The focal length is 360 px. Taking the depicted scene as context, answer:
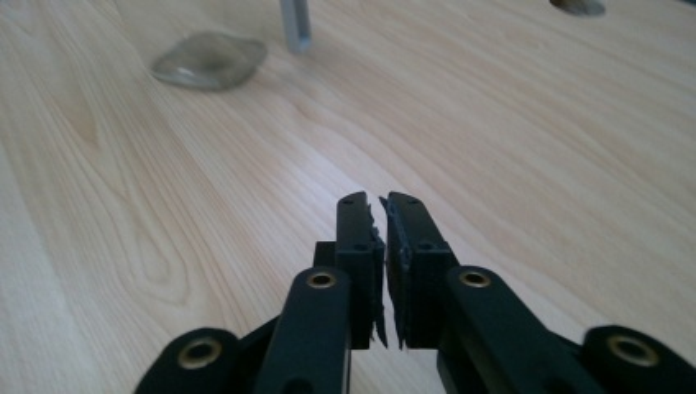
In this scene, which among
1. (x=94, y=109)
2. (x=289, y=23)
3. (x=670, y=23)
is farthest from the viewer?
(x=670, y=23)

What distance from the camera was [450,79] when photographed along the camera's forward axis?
0.25m

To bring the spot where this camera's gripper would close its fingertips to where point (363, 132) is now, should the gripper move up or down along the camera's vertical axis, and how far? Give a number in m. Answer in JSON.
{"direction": "up", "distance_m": 0.045}

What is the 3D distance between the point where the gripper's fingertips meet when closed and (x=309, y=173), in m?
0.09

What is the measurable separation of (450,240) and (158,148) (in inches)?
6.52

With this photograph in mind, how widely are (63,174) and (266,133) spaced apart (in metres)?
0.11

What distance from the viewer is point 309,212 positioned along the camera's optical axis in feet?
0.58

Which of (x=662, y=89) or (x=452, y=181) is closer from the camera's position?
(x=452, y=181)

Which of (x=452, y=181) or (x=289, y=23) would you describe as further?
(x=289, y=23)

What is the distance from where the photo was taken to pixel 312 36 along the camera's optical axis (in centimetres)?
27.8

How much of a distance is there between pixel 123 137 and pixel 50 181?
4.2 cm

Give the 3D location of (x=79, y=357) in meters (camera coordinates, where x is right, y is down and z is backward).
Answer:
(-0.101, 0.061, -0.133)

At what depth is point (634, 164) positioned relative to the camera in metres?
0.20

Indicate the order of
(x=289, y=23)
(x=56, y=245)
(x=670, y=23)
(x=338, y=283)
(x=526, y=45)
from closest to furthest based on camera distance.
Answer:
(x=338, y=283)
(x=56, y=245)
(x=289, y=23)
(x=526, y=45)
(x=670, y=23)

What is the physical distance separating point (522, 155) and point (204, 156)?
0.18 meters

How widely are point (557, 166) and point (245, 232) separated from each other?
0.574 ft

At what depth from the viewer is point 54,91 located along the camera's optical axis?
228 mm

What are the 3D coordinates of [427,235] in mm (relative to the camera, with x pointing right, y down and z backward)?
(18, 9, -81)

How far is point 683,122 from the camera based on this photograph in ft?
0.75

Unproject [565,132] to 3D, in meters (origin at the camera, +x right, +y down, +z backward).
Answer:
(0.135, -0.040, -0.220)

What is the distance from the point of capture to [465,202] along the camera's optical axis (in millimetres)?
185

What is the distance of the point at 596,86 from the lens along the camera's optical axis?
9.87 inches

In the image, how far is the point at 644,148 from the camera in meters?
0.21

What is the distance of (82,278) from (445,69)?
24.7 centimetres

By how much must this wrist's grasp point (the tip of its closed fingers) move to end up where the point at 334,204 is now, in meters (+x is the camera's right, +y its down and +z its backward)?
(-0.016, -0.003, -0.069)

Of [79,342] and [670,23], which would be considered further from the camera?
[670,23]

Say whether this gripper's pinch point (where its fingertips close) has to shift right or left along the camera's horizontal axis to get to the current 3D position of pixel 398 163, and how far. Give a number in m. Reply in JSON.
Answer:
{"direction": "right", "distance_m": 0.019}
